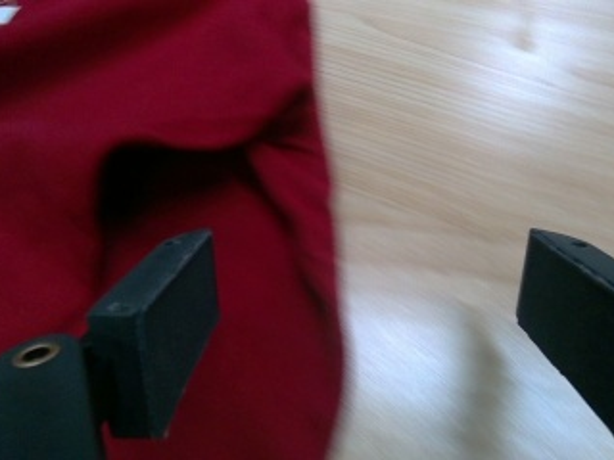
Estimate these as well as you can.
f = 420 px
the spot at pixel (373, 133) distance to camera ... 156 mm.
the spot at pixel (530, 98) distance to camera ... 162 mm.
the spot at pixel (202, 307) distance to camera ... 88 mm.
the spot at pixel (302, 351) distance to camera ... 97 mm.
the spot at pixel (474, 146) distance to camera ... 150 mm.
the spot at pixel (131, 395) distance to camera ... 66 mm.
